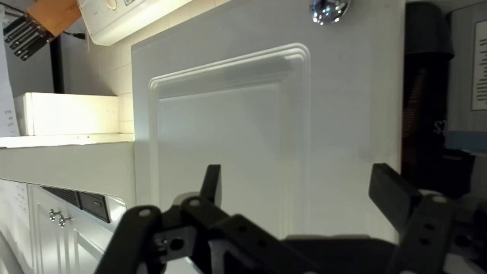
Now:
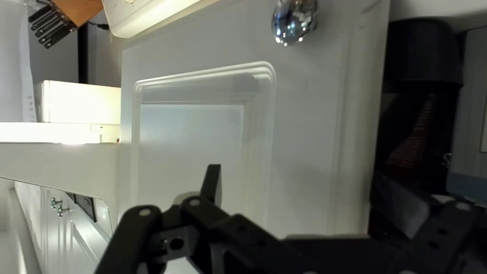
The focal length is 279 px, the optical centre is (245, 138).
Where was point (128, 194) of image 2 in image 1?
[148, 188]
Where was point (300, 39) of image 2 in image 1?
[336, 19]
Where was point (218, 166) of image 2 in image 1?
on the gripper
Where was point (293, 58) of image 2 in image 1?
[326, 37]
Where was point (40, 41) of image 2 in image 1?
[16, 53]
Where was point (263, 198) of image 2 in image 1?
[305, 161]
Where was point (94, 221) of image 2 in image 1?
[107, 222]
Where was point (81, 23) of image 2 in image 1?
[58, 32]
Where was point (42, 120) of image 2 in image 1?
[25, 134]
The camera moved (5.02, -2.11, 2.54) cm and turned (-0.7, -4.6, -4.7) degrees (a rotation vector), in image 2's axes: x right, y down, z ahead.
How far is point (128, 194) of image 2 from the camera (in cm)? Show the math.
Same point in image 1: (148, 188)
Lens distortion: small
Without the rotation = (148, 188) rotated by (0.7, 4.6, 4.7) degrees = (169, 176)
Disparity in x = 169 - 128 = 41 px
Pixels from centre = 169 - 245 = -76 px
Depth = (focal length × move right - pixels from centre × move ahead) / disparity = (279 × 5.02 - (-76) × 2.54) / 41 = (1400.58 - (-193.04)) / 41 = 1593.62 / 41 = 38.9 cm
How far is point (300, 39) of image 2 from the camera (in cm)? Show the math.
Same point in image 1: (336, 19)
Lens distortion: small
Without the rotation = (336, 19) rotated by (0.7, 4.6, 4.7) degrees = (372, 20)
Disparity in x = 372 - 300 = 72 px
Pixels from centre = 372 - 245 = 127 px
Depth = (focal length × move right - pixels from centre × move ahead) / disparity = (279 × 5.02 - 127 × 2.54) / 72 = (1400.58 - 322.58) / 72 = 1078 / 72 = 15.0 cm
